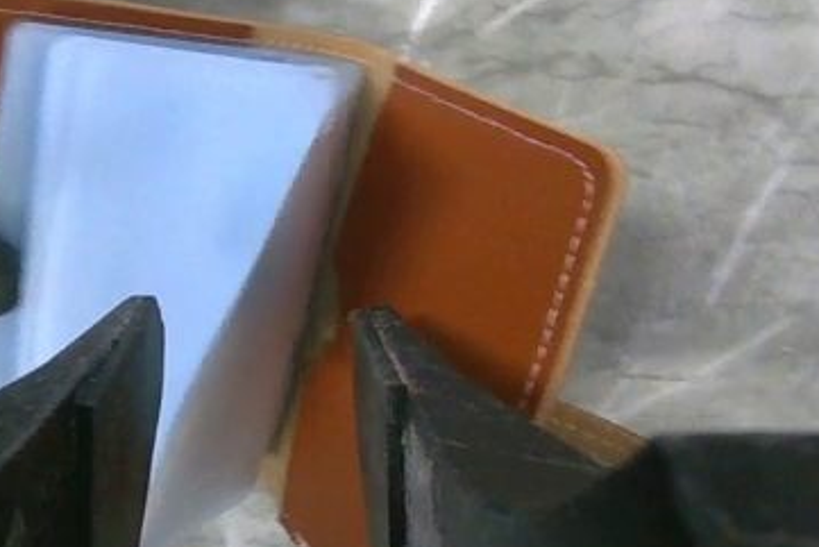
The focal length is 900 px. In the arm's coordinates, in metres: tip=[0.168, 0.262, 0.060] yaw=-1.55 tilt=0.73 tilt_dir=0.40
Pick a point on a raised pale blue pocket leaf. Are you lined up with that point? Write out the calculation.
Raised pale blue pocket leaf: at (162, 196)
Going straight down, the gripper lands at: (313, 275)
Error right in the picture ≈ -0.024 m
Error up in the picture ≈ 0.016 m
Picture right, in the arm's axes = (cos(yaw), sin(yaw)) = (cos(-1.55), sin(-1.55)) = (0.021, -1.000)
Picture up, in the arm's axes = (-sin(yaw), cos(yaw)) = (1.000, 0.021)
Move = error right × picture right + error up × picture up = -0.024 × (0.021, -1.000) + 0.016 × (1.000, 0.021) = (0.015, 0.024) m
Target = tip + move = (0.168, 0.262) + (0.015, 0.024) = (0.183, 0.286) m
Length of the move = √(0.015² + 0.024²) = 0.028 m
Lined up (within 0.02 m)? 0.028 ≥ 0.02, so no
